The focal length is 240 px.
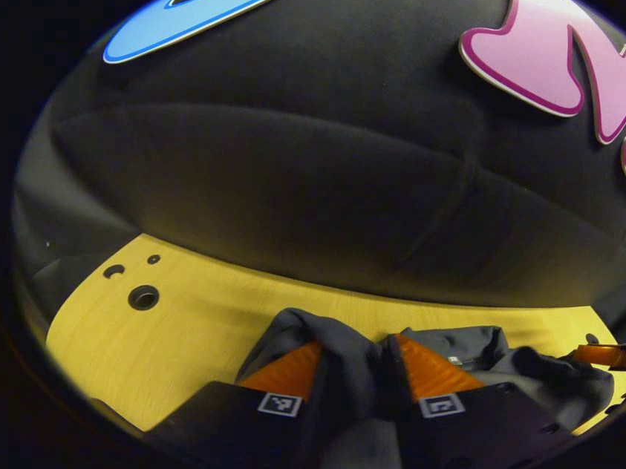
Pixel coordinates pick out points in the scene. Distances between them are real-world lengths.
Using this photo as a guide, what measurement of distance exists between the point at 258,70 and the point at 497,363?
0.44m

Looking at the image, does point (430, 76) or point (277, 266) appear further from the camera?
point (277, 266)

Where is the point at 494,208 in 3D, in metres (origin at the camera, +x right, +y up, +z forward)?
(0.157, 0.027, 0.163)

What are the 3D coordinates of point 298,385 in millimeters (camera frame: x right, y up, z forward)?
(-10, -73, 83)

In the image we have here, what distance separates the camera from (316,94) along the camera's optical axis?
0.14m

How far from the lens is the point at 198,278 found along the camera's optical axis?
12.95 inches

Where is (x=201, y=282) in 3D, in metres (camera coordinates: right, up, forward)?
(-0.170, -0.079, 0.323)

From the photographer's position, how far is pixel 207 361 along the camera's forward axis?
0.21 metres

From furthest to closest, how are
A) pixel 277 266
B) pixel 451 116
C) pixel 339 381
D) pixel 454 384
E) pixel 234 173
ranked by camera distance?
pixel 277 266
pixel 234 173
pixel 451 116
pixel 339 381
pixel 454 384

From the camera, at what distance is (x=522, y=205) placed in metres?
0.15

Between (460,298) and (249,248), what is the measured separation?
299 mm

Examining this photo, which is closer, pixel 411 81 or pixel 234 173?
pixel 411 81

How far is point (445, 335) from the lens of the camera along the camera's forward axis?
0.871 feet

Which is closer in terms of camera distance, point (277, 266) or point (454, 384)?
point (454, 384)

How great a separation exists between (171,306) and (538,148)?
0.45 metres

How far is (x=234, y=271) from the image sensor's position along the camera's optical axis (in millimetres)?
348

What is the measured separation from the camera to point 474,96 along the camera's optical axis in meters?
0.11

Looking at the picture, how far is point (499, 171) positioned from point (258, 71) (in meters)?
0.21

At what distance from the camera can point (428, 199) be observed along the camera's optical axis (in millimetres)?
178

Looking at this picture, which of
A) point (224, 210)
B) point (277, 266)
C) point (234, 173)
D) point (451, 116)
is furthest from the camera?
point (277, 266)

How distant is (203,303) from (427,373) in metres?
0.29

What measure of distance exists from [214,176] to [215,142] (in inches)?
1.59

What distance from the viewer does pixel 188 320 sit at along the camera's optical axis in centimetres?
26.0
